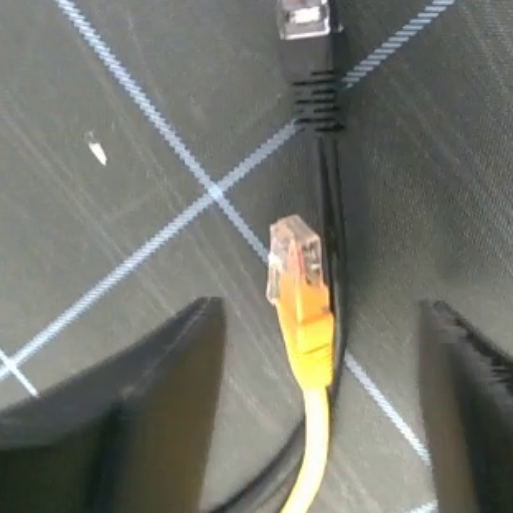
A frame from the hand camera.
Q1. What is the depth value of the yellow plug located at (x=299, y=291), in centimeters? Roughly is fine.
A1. about 14 cm

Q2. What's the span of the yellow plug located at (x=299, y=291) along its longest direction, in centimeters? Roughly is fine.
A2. about 4 cm

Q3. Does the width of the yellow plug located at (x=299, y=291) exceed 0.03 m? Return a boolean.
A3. false

